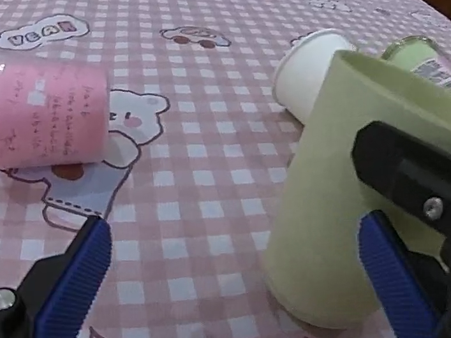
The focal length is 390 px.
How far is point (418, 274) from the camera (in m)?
0.077
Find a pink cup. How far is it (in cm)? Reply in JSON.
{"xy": [44, 110], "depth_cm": 18.0}
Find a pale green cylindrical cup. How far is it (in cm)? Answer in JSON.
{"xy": [317, 277], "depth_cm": 13.5}
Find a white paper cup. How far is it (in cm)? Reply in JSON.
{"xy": [299, 76], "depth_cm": 25.8}
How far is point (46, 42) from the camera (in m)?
0.324
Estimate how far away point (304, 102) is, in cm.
25.8
